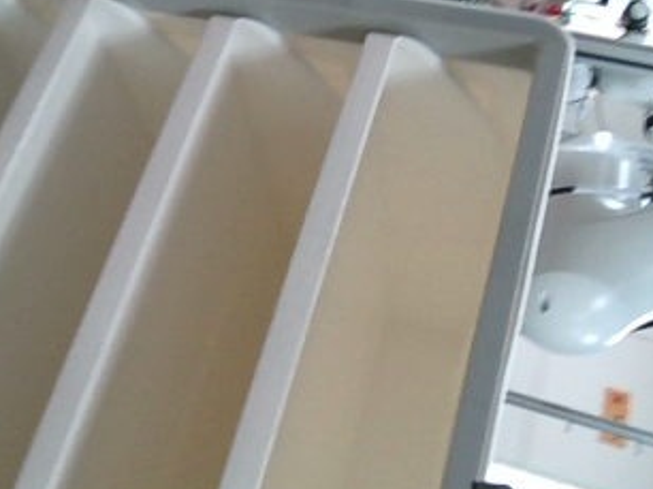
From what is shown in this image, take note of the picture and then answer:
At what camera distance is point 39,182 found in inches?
13.28

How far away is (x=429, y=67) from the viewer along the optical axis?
1.090ft

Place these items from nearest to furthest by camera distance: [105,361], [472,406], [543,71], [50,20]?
[472,406], [105,361], [543,71], [50,20]

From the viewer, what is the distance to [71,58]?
34.2 cm

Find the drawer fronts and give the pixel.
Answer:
[229,334]

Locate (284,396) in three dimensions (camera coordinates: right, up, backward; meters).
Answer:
(-0.014, -0.049, -0.268)

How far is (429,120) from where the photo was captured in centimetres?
33.6

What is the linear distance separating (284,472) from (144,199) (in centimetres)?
11.0

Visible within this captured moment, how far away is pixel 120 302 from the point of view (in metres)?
0.288

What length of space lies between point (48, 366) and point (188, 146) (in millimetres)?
99

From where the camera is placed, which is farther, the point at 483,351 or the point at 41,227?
the point at 41,227

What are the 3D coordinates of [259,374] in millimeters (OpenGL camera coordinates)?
(-22, -43, -272)

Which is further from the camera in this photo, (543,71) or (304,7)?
(304,7)

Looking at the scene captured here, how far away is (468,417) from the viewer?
25.8 centimetres

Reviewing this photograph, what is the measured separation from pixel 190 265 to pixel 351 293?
0.208 feet

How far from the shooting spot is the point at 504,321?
269mm

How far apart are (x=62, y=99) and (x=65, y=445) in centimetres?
14.9

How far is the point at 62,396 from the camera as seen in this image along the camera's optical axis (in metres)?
0.277
